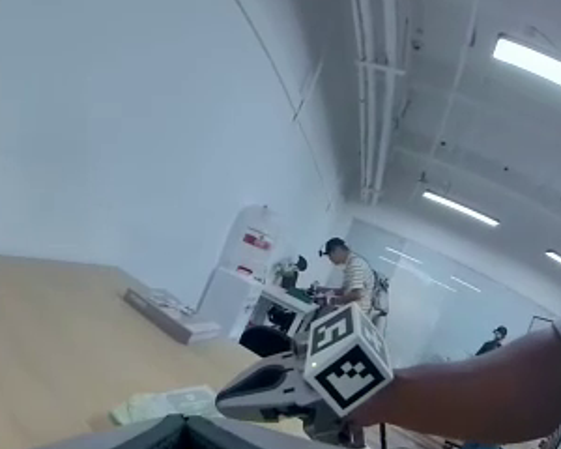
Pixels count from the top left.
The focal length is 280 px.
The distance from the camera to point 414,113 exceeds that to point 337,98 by 3 ft.
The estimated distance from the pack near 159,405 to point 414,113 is 16 ft.
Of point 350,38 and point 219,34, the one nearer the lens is point 219,34.
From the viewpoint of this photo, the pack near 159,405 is 1 ft away.
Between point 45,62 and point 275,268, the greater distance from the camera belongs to point 275,268.
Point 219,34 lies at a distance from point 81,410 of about 5 ft.
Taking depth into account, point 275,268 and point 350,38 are 9 ft apart.
